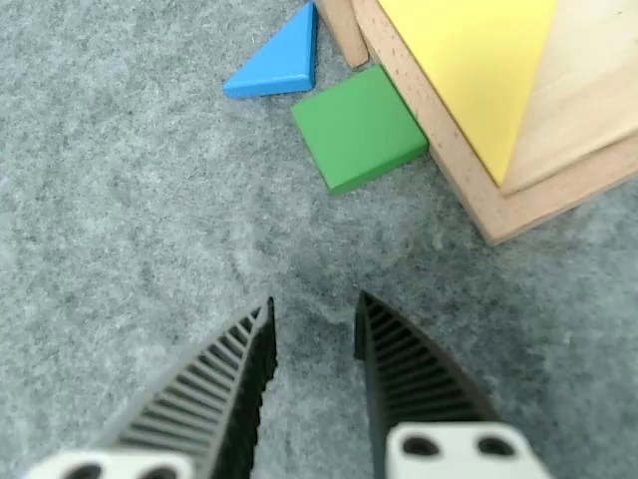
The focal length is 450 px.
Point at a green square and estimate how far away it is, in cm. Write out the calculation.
Position in the image: (359, 129)
Endpoints: (311, 153), (406, 105)
Apparent size = √((406 − 311)² + (153 − 105)²) = 106 px
True size ≈ 3.4 cm
Depth = focal length × true size ÷ apparent size = 450 × 3.4 ÷ 106 = 14.4 cm
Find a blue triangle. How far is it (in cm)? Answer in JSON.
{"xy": [277, 65], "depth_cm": 16.2}
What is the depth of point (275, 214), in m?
0.16
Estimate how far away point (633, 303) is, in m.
0.13
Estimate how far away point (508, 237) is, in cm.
13.7
